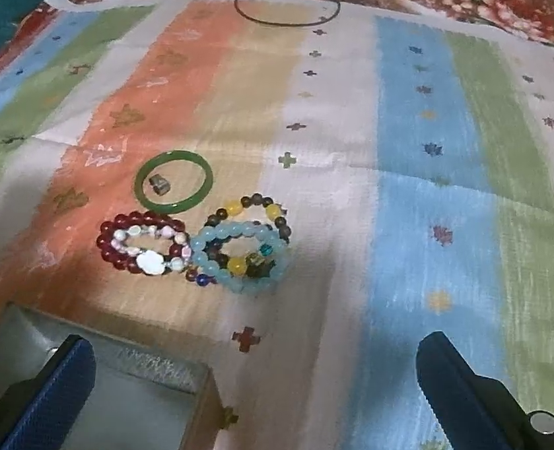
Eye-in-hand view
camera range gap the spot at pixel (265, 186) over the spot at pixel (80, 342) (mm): 255
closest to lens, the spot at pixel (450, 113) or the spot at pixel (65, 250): spot at pixel (65, 250)
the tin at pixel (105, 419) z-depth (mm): 221
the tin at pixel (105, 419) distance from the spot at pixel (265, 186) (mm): 228
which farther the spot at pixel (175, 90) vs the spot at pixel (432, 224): spot at pixel (175, 90)
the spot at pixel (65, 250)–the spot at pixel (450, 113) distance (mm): 424
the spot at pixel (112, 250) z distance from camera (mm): 308
